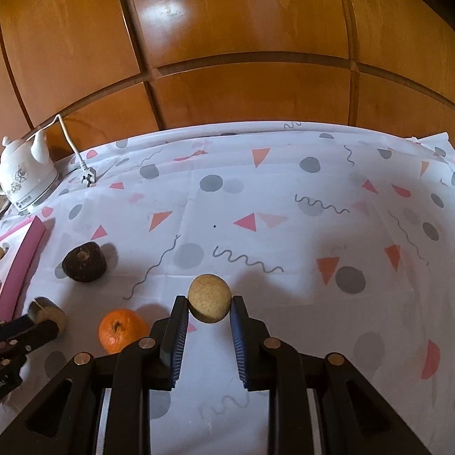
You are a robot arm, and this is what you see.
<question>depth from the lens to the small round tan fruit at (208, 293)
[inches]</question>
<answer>4.5 inches.</answer>
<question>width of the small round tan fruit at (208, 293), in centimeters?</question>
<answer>2.4 centimeters.</answer>
